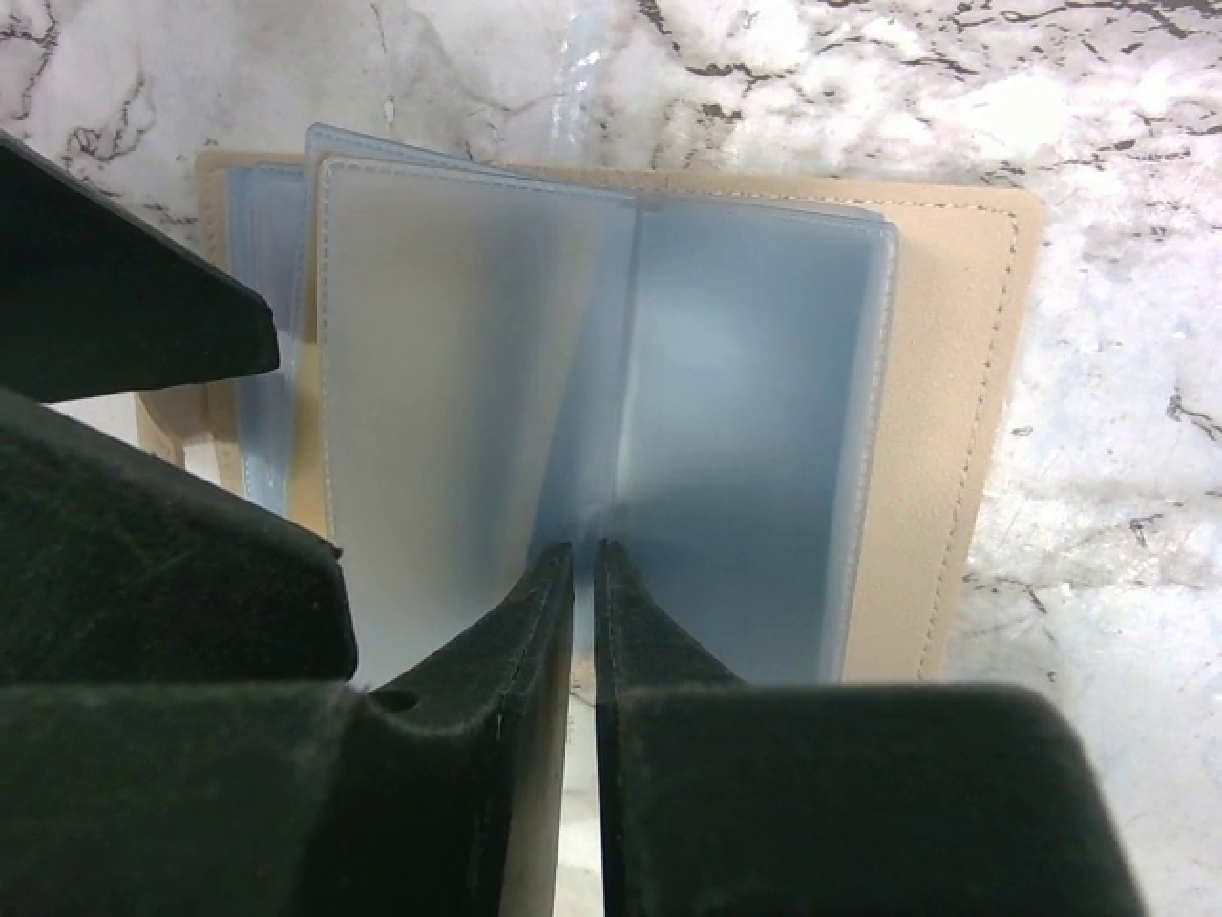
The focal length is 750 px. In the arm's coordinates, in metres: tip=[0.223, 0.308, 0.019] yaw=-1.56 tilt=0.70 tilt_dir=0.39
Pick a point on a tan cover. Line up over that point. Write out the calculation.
Tan cover: pixel (969, 239)
Going straight down, the gripper lands at: (596, 550)
Offset right in the image ≈ 0.066 m
Offset up in the image ≈ 0.060 m
Image right, in the arm's axes = (cos(yaw), sin(yaw)) = (cos(-1.56), sin(-1.56)) = (0.011, -1.000)
Image up, in the arm's axes = (-sin(yaw), cos(yaw)) = (1.000, 0.011)
Move = offset right × image right + offset up × image up = 0.066 × (0.011, -1.000) + 0.060 × (1.000, 0.011) = (0.061, -0.065) m
Goal = tip + move = (0.223, 0.308) + (0.061, -0.065) = (0.284, 0.243) m
Distance to move = √(0.061² + (-0.065)²) = 0.089 m
Lined up before moving (within 0.02 m)? 0.089 ≥ 0.02, so no
